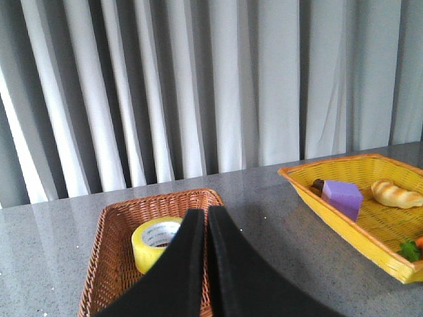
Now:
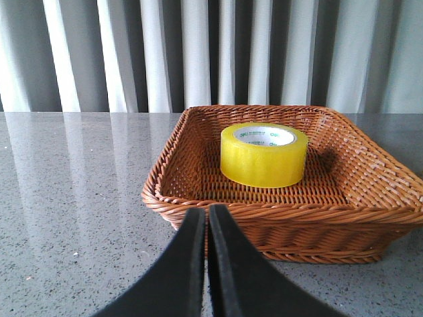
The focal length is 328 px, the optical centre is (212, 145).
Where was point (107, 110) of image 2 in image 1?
[28, 202]
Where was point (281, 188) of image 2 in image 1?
hidden
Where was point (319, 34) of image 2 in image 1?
[203, 116]
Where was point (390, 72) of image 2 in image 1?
[260, 136]
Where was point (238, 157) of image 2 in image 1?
[146, 261]
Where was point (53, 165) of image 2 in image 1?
out of view
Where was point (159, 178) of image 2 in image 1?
[87, 306]
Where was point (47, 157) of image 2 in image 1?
out of view
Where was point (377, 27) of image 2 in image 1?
[244, 108]
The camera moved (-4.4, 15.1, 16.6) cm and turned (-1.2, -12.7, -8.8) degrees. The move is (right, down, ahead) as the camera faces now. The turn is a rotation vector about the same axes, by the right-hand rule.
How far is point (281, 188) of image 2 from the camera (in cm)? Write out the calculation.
In image 1: hidden, so can't triangulate
Depth ≈ 39.6 cm
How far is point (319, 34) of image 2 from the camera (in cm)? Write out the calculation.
In image 1: (203, 116)
Lens distortion: small
With the camera's turn undone = (203, 116) rotated by (1.2, 12.7, 8.8) degrees = (282, 113)
Disparity in y = 113 − 34 = 79 px
Pixels from centre = 113 − 145 = -32 px
Depth = (focal length × move down − pixels from centre × move ahead) / disparity = (328 × 15.1 − (-32) × 16.6) / 79 = (4952.8 − (-531.2)) / 79 = 5484 / 79 = 69.4 cm
